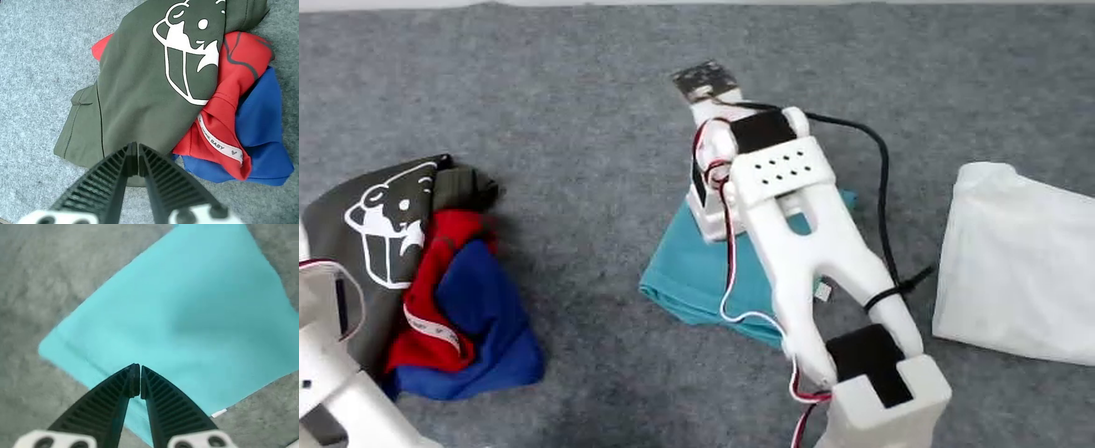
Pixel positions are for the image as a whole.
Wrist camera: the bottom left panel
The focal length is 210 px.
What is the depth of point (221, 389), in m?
0.201
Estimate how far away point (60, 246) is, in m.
0.162
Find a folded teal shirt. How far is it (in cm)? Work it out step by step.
Pixel: (186, 317)
Opposite edges: (124, 267), (234, 404)
Size in pixels = √((234 − 124)² + (404 − 267)²) = 176 px
True size ≈ 16.2 cm
Distance = focal length × true size ÷ size in pixels = 210 × 16.2 ÷ 176 = 19.3 cm
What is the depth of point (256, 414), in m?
0.209
